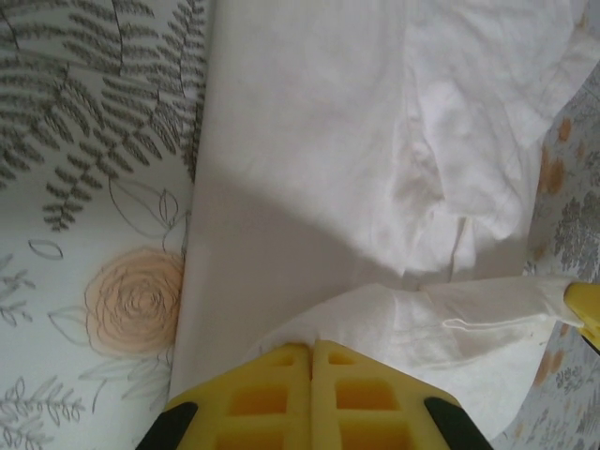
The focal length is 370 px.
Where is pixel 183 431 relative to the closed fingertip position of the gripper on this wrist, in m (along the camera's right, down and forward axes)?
(-0.020, -0.003, -0.038)

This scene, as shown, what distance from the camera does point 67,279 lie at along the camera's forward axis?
11.4 cm

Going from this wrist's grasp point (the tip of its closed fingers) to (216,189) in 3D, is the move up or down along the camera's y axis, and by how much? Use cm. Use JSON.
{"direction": "up", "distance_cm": 4.7}

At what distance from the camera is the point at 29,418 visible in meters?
0.11

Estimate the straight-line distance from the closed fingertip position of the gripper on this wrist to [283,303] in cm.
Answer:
6.6

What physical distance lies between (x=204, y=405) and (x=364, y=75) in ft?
0.47

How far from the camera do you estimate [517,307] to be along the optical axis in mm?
224

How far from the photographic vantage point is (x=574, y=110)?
1.006 ft

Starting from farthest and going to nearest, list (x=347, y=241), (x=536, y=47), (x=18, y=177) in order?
1. (x=536, y=47)
2. (x=347, y=241)
3. (x=18, y=177)

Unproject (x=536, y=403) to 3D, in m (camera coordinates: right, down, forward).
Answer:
(0.247, 0.188, 0.382)

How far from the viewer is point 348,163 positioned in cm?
16.3

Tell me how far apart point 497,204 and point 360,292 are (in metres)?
0.11

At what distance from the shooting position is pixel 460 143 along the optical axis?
19.2cm

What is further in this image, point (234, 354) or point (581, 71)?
point (581, 71)

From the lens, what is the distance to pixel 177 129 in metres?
0.12

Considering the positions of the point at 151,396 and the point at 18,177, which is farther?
the point at 151,396

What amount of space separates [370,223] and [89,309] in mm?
121

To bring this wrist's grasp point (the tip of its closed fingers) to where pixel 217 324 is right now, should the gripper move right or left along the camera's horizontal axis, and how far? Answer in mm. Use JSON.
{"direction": "left", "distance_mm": 35}

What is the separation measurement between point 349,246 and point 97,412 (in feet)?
0.39

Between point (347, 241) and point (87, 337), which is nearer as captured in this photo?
point (87, 337)

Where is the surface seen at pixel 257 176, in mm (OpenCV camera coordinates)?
(-18, -19, 140)

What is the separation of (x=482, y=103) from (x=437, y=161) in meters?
0.05

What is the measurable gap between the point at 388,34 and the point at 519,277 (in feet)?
0.59

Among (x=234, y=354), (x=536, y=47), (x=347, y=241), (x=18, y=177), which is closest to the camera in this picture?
(x=18, y=177)

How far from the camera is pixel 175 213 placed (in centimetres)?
13.0

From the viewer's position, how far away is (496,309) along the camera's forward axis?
21.8cm

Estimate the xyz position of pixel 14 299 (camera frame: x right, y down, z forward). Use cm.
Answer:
(-8.5, 2.2, 10.7)
